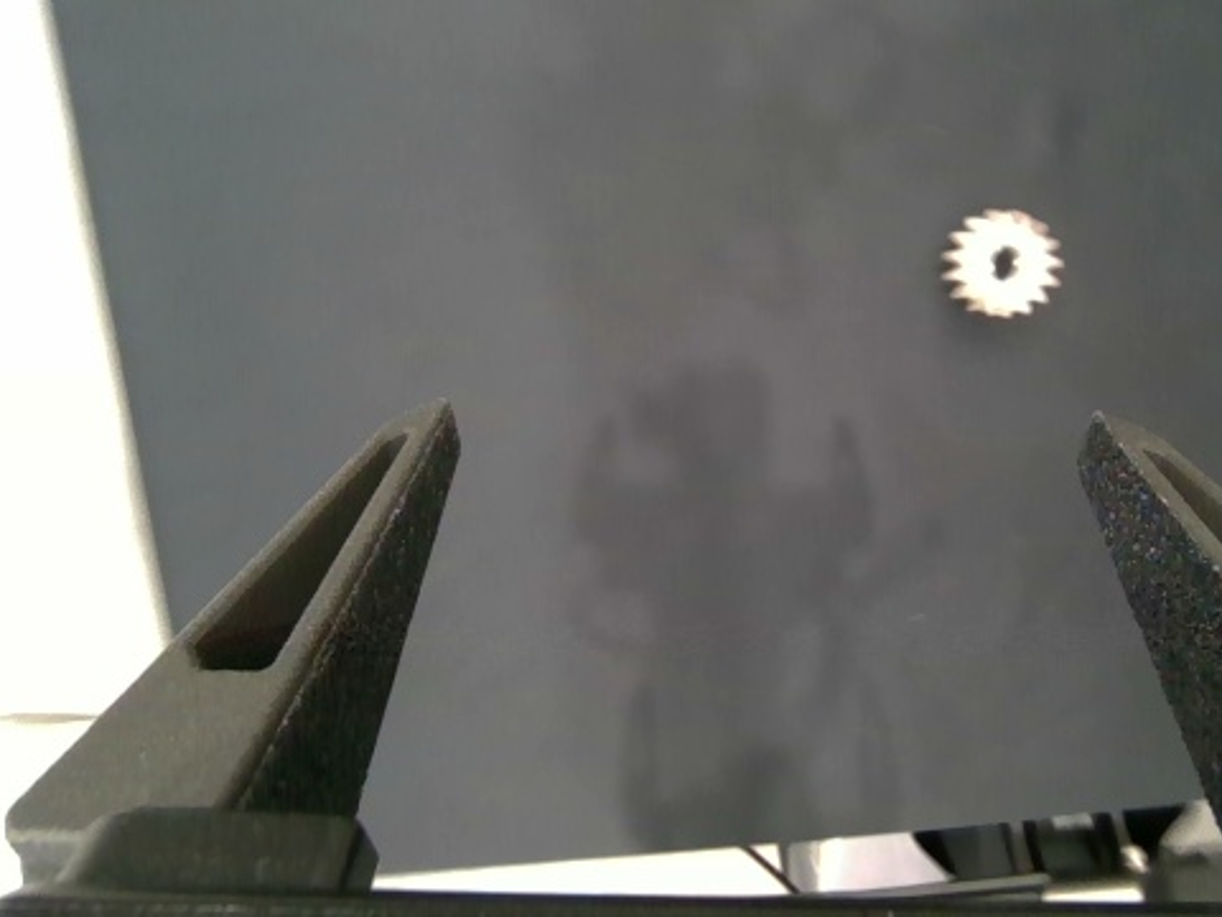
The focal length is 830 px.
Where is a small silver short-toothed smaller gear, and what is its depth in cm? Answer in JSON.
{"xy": [1001, 253], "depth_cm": 34.1}
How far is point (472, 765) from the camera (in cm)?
39.8
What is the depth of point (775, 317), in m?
0.369
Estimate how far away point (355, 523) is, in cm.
9.9
